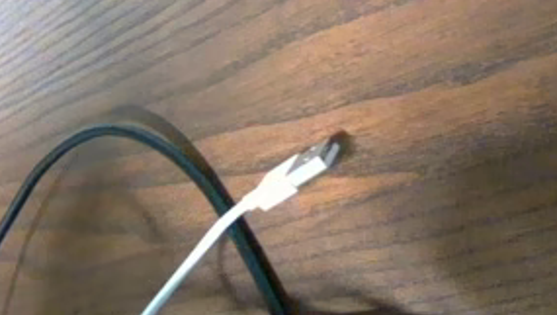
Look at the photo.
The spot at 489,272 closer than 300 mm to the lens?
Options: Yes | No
Yes
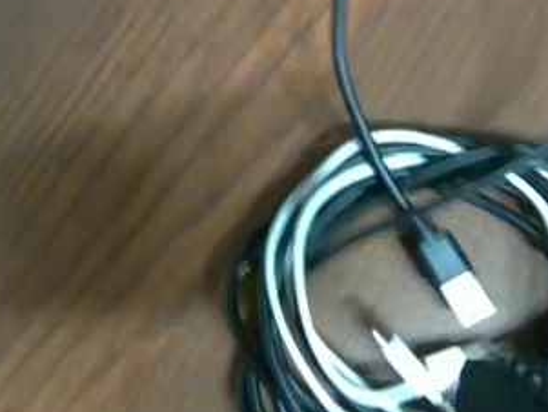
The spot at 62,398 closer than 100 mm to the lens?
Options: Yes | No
No
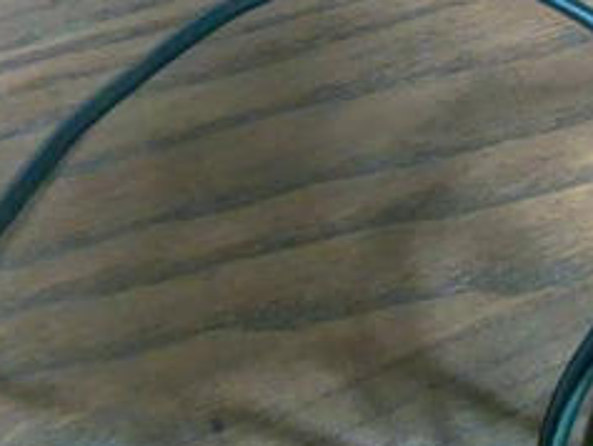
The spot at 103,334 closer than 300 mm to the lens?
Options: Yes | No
Yes
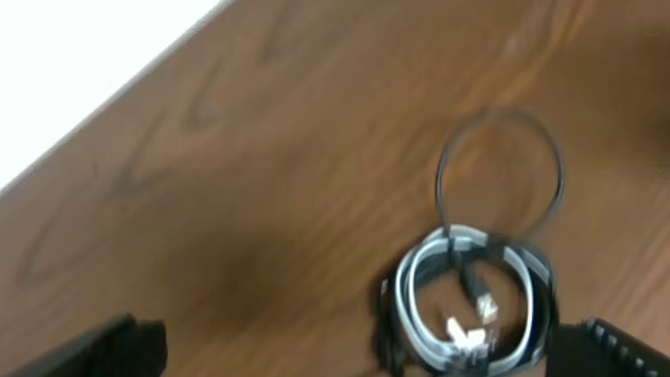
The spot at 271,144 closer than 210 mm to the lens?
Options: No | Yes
No
